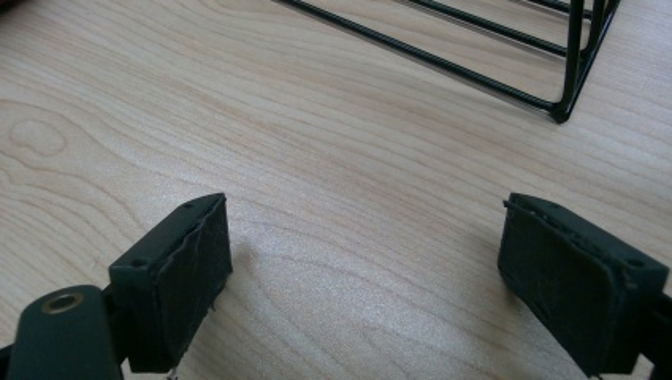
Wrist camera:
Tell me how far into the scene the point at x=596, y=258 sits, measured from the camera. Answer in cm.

6.3

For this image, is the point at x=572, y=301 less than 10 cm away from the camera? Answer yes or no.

yes

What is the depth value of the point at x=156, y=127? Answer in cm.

12.8

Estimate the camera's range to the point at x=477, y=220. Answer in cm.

11.0

